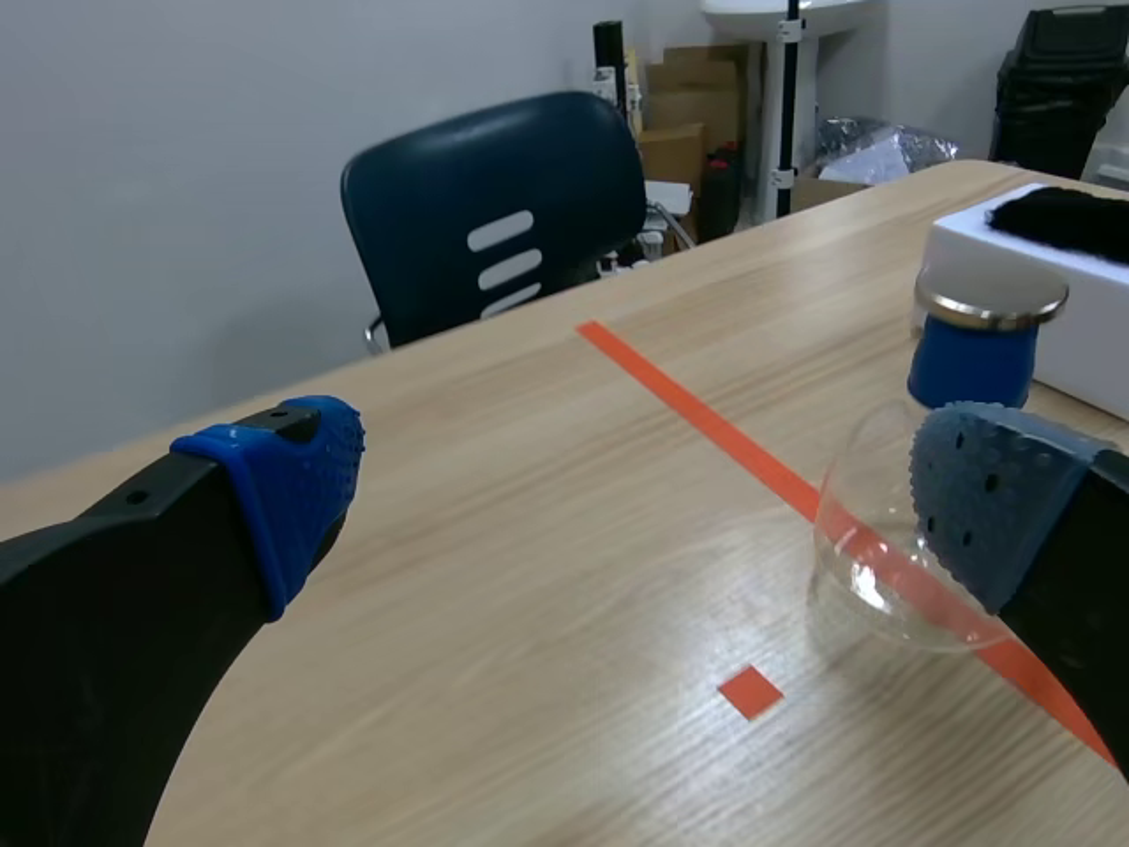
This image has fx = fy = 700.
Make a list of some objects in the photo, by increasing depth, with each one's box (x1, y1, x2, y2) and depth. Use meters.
clear glass cup: [811, 401, 1009, 651]; 0.274 m
white box: [924, 184, 1129, 420]; 0.404 m
black fuzzy object: [988, 187, 1129, 265]; 0.422 m
dark blue chair: [340, 94, 646, 346]; 0.872 m
black pole: [776, 0, 801, 219]; 1.246 m
black pole: [593, 21, 628, 120]; 1.721 m
black plastic bin: [991, 5, 1129, 178]; 1.980 m
clear plastic bag: [817, 118, 960, 185]; 2.177 m
cardboard box: [792, 176, 870, 212]; 2.241 m
cardboard box: [637, 124, 706, 198]; 2.284 m
cardboard box: [663, 42, 764, 141]; 2.359 m
cardboard box: [647, 62, 743, 152]; 2.359 m

